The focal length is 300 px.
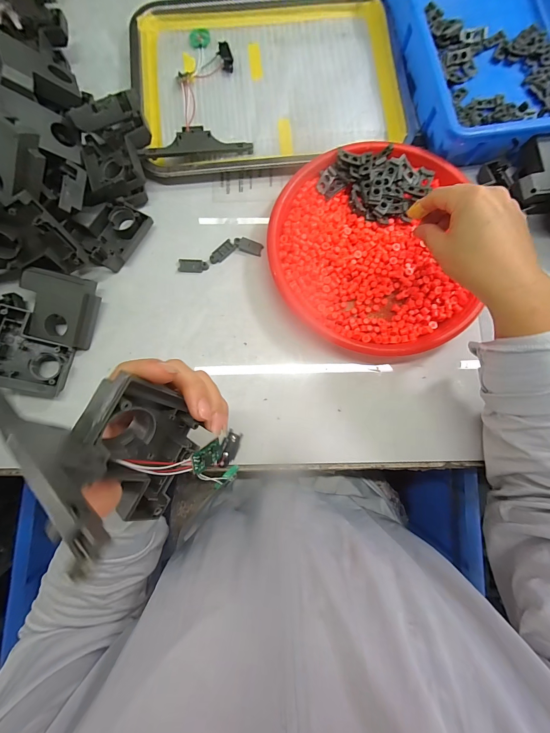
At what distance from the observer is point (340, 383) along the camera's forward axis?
33.6 cm

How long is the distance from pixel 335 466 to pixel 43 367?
0.352 metres

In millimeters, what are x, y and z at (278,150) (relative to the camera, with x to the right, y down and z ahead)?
(5, -281, 383)

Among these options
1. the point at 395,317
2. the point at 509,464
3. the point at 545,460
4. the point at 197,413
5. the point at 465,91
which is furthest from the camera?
the point at 465,91

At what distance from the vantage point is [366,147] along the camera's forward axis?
349 mm

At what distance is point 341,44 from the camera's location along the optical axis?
407 millimetres

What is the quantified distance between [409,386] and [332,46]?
0.474 meters

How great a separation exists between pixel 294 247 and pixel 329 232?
45 mm

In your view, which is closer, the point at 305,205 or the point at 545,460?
the point at 545,460

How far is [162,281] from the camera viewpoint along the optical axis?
359mm

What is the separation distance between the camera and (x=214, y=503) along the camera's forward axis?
41.8 centimetres

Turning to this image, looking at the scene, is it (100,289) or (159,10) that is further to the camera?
(159,10)

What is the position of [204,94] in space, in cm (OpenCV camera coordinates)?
(-9.3, -36.0, 39.1)

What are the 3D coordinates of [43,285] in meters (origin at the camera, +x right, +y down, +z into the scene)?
(-0.247, -0.086, 0.315)

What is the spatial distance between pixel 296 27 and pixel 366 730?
0.701 meters

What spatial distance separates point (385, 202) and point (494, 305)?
0.182 metres

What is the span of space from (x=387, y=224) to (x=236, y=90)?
0.277 meters

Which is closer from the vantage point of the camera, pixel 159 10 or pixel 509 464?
pixel 509 464

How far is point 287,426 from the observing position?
332 millimetres

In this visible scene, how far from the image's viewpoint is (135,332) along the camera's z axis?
35.3 centimetres

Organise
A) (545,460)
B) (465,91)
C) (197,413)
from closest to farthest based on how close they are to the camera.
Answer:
(197,413) < (545,460) < (465,91)

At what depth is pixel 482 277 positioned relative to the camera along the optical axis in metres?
0.239

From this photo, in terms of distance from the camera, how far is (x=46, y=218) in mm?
287
